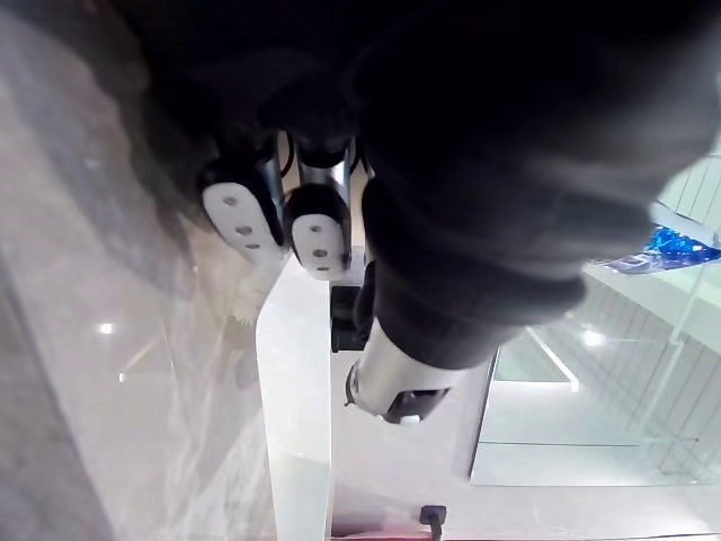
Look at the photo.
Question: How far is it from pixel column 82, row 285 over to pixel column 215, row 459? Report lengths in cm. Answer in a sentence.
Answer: The vector from pixel column 82, row 285 to pixel column 215, row 459 has a length of 7.7cm.

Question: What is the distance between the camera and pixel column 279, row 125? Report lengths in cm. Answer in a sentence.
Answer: Pixel column 279, row 125 has a depth from the camera of 7.4cm.

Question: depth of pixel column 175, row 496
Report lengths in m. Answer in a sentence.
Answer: The distance from the camera to pixel column 175, row 496 is 0.091m.

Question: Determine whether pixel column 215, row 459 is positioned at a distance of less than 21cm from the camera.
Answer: Yes

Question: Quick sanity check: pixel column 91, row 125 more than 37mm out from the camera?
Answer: Yes

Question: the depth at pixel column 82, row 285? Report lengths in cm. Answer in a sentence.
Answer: The distance from the camera to pixel column 82, row 285 is 5.9cm.

